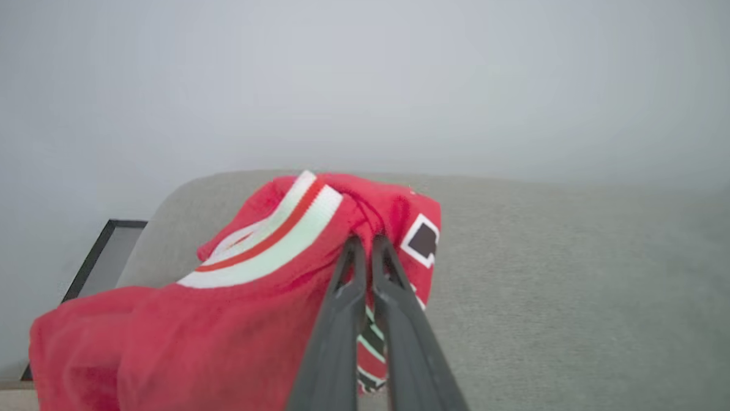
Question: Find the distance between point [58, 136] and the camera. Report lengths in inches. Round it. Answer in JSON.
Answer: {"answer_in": 20}

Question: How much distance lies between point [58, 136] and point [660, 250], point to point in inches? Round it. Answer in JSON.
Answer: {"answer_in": 35}

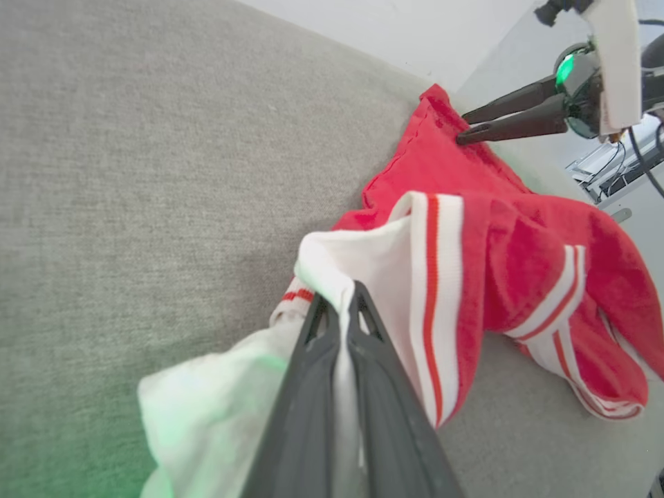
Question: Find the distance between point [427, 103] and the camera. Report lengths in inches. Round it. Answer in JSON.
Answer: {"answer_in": 11}

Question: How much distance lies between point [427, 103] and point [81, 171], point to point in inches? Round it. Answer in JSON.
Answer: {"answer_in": 10}

